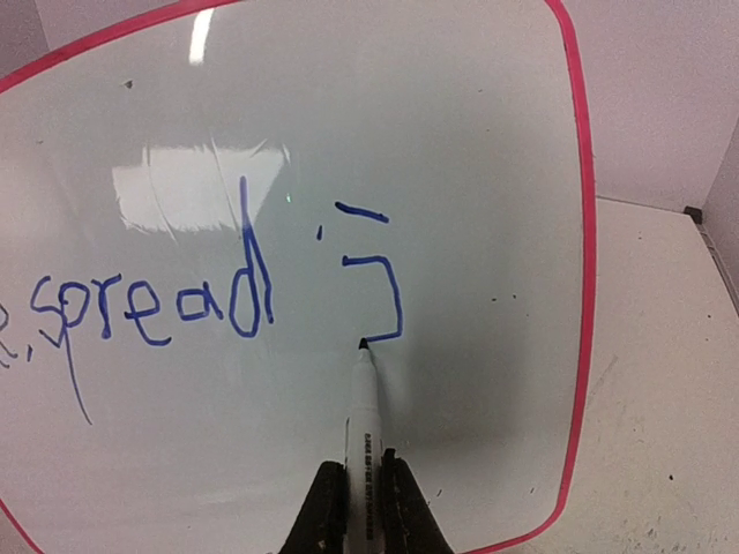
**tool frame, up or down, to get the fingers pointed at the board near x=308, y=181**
Shift up.

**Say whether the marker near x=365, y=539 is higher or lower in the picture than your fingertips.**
The marker near x=365, y=539 is lower in the picture.

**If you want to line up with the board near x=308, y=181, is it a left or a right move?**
Left, that's it.

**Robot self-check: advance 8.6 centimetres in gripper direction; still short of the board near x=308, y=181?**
No.

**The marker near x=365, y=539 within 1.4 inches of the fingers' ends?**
Yes.

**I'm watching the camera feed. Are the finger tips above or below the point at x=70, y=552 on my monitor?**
The finger tips appear above the point at x=70, y=552 in the picture.

